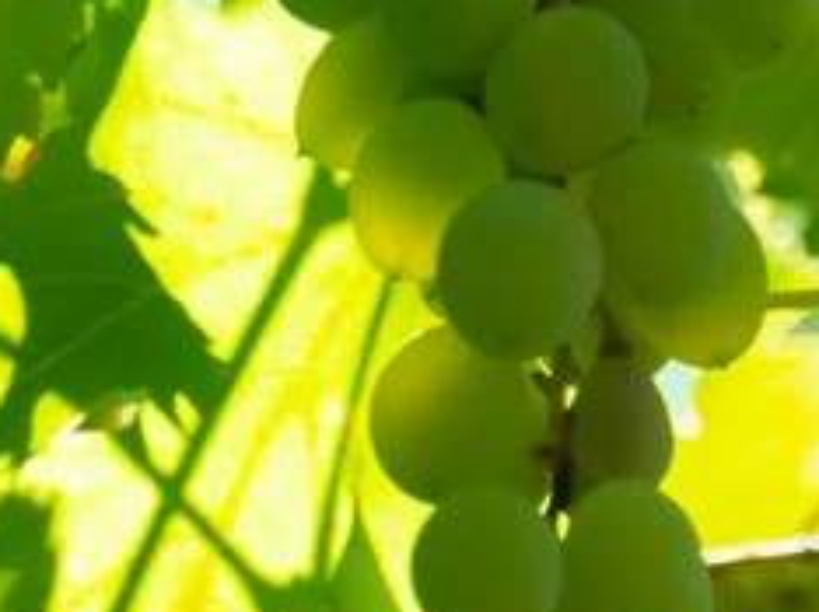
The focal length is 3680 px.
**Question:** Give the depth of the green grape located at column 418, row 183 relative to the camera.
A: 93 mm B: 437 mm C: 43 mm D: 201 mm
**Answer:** B

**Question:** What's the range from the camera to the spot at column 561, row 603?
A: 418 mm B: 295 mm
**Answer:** A

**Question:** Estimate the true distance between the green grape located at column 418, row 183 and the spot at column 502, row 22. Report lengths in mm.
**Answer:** 22 mm

